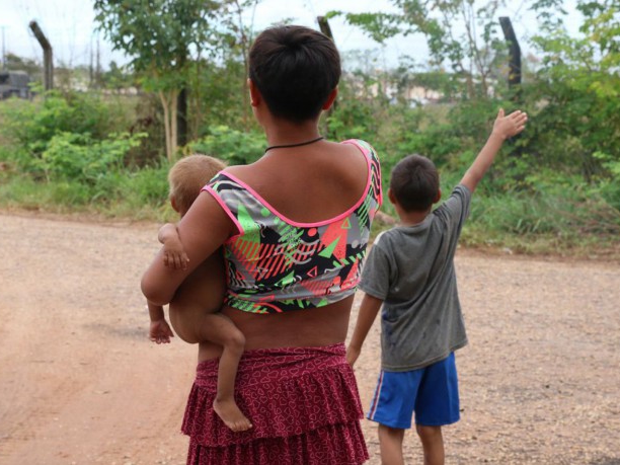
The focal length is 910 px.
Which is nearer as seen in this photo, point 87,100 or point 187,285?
point 187,285

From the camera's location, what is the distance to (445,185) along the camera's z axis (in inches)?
376

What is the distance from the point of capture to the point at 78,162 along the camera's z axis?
10.9 metres

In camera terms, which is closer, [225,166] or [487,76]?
[225,166]

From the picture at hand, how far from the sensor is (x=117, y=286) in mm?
7006

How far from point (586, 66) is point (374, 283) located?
7.57 meters

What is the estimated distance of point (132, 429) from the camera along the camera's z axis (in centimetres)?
419

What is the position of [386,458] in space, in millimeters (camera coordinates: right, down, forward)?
(273, 807, 3240)

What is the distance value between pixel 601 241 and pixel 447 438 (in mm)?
5092

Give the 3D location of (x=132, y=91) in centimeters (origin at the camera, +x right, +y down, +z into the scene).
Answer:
(-241, -191, 1228)

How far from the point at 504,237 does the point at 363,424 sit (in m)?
4.87

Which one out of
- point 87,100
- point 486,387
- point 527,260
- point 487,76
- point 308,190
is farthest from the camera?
point 87,100

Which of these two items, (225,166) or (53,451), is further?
(53,451)

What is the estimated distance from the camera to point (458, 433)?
4.20 metres

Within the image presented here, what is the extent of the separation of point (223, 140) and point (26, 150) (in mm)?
3266

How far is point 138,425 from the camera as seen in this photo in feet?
13.9

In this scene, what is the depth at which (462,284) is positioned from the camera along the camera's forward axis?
23.9 feet

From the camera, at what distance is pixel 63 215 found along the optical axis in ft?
33.6

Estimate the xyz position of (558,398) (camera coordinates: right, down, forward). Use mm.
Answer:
(1284, 858, 4692)

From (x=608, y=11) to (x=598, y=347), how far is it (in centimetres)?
529

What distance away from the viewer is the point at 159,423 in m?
4.25

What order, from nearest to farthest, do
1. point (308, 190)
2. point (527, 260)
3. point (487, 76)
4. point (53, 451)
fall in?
1. point (308, 190)
2. point (53, 451)
3. point (527, 260)
4. point (487, 76)

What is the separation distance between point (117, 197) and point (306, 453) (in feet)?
29.0
